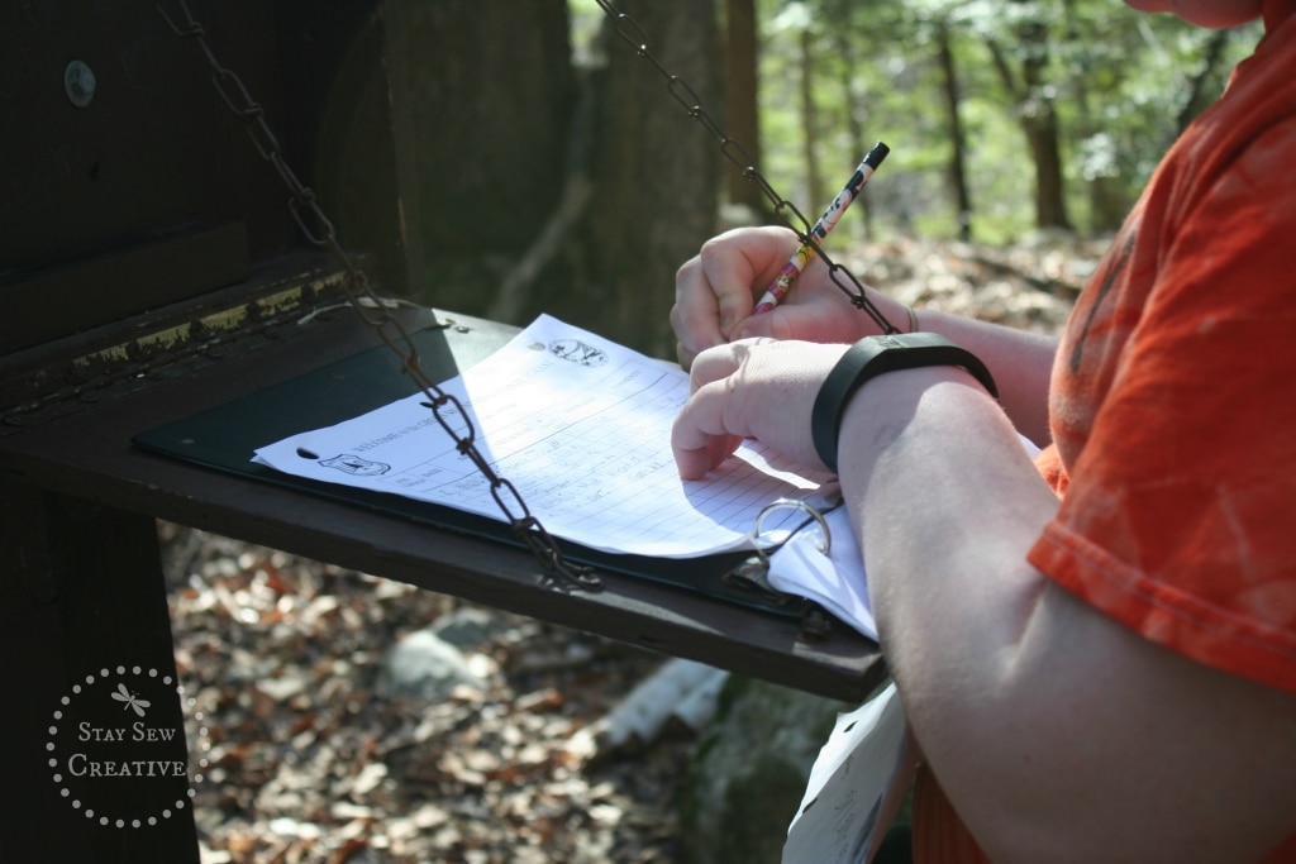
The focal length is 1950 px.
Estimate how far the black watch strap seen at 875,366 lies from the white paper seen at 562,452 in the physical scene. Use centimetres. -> ~15.2 centimetres
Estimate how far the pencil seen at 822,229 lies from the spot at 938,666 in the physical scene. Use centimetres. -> ~27.1 centimetres
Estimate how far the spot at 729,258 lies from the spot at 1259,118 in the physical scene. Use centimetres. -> ~28.4 centimetres
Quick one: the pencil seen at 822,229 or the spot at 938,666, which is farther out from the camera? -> the pencil seen at 822,229
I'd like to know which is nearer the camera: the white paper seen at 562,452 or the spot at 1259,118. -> the spot at 1259,118
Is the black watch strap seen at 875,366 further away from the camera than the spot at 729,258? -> no
